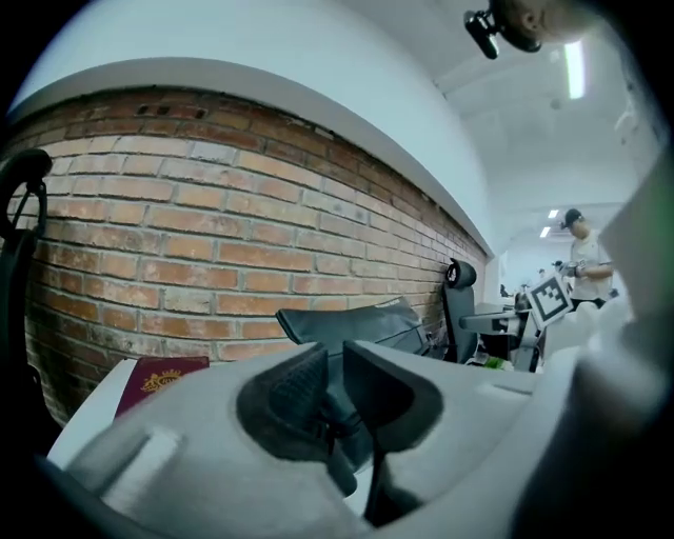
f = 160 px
[INFO] camera-nearest of point (409,166) and the bag near (353,321): The bag near (353,321)
[INFO] point (319,145) depth estimate: 42cm
[INFO] depth of point (234,164): 31cm
[INFO] depth of point (191,324): 27cm
[INFO] point (433,308) depth: 81cm
